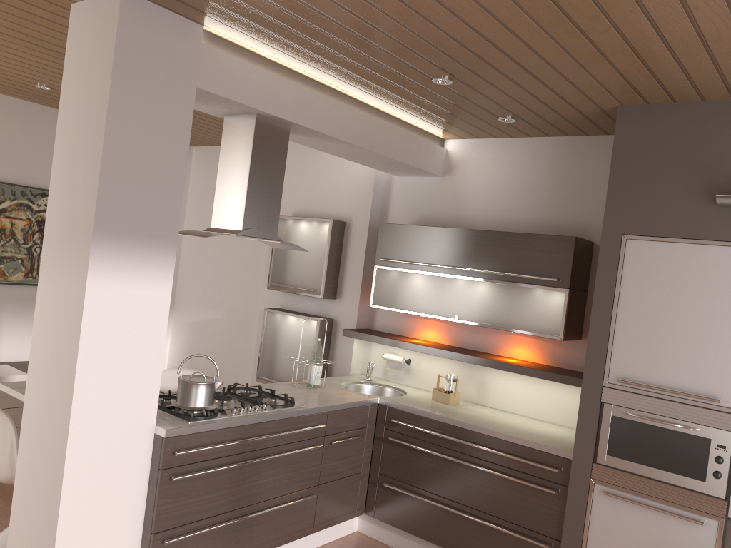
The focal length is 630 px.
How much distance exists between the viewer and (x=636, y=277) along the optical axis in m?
3.11

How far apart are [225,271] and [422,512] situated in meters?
3.04

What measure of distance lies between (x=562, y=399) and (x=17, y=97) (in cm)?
460

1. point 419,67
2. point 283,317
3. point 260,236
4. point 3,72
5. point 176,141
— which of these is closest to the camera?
point 176,141

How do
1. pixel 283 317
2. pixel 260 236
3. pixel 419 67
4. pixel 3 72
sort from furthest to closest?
pixel 283 317 → pixel 3 72 → pixel 260 236 → pixel 419 67

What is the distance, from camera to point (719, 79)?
267 centimetres

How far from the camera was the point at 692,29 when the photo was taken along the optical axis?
222 centimetres

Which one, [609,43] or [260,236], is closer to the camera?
[609,43]

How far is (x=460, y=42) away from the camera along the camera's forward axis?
2618mm

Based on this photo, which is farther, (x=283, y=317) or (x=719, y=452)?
(x=283, y=317)

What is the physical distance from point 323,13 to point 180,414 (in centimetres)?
191

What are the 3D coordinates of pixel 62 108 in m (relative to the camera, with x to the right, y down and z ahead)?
(-1.31, -0.72, 2.73)

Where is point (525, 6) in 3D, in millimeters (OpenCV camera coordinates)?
(557, -932, 2202)

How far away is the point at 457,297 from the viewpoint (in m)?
4.03

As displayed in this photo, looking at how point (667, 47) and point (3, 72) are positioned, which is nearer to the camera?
point (667, 47)

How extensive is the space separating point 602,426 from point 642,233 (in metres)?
0.98

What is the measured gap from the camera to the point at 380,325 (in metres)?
4.77

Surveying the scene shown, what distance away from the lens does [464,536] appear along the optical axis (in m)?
3.62

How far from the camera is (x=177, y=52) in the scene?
2724mm

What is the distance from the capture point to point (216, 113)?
331 centimetres

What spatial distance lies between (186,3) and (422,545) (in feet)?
10.5

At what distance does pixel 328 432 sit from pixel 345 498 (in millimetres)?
506

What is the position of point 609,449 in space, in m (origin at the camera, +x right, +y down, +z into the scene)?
(1.21, 0.87, 3.13)
